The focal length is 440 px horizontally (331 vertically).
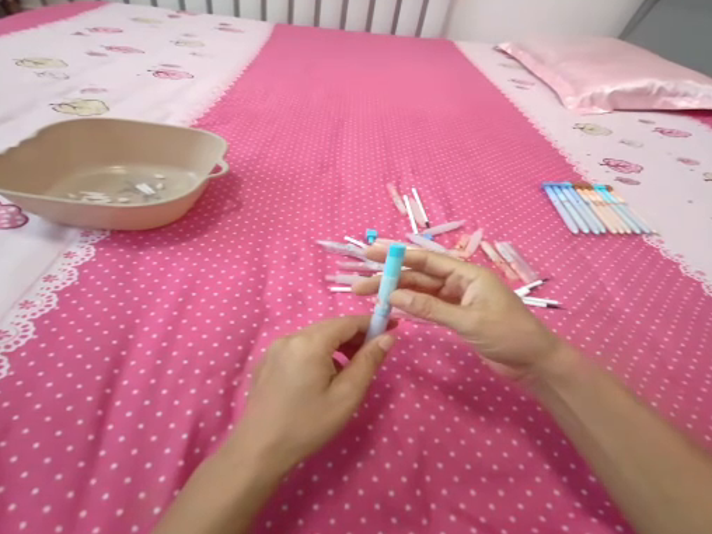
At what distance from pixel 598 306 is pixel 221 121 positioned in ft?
2.229

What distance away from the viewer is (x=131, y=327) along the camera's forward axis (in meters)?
0.394

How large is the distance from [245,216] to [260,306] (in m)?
0.173

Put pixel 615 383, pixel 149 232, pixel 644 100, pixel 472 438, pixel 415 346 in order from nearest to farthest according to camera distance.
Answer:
pixel 615 383
pixel 472 438
pixel 415 346
pixel 149 232
pixel 644 100

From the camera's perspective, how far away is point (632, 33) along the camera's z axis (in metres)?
1.434

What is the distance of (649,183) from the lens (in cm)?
71.0

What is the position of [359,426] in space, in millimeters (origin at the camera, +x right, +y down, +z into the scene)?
(4, 143, 342)

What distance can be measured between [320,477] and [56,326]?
9.98 inches

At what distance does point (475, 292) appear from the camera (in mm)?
283

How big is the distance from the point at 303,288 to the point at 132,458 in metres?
0.201

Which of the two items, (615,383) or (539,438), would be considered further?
(539,438)

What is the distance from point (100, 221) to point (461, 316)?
41.3cm

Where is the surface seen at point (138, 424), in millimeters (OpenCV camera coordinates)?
(-141, 132, 334)

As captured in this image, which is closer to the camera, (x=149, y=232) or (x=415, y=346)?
(x=415, y=346)

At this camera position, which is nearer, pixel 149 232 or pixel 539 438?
pixel 539 438

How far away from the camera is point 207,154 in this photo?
542mm

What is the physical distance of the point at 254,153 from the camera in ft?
2.147

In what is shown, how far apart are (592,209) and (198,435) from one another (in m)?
0.583

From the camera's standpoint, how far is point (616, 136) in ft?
2.901

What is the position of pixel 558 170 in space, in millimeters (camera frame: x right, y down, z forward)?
(353, -221, 720)

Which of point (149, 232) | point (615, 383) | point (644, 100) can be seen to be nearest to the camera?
point (615, 383)

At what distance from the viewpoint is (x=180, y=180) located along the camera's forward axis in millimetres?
567

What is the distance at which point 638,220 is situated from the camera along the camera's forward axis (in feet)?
1.992
